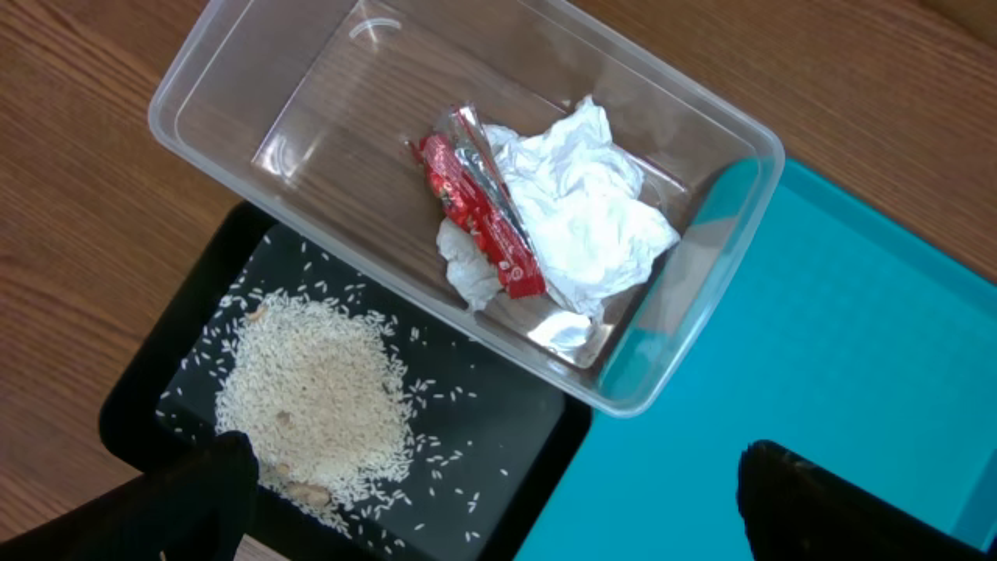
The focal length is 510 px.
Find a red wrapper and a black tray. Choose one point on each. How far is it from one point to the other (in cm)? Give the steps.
Red wrapper: pixel (452, 150), depth ≈ 32.3 cm
Black tray: pixel (524, 423), depth ≈ 36.3 cm
Difference in the image plane ≈ 19.1 cm
Depth difference = 36.3 − 32.3 = 4.0 cm
Distance = √(difference in the image plane² + depth difference²) = √(19.1² + 4.0²) = 19.5 cm
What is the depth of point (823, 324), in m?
0.381
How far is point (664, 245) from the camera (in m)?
0.350
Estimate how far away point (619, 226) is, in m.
0.349
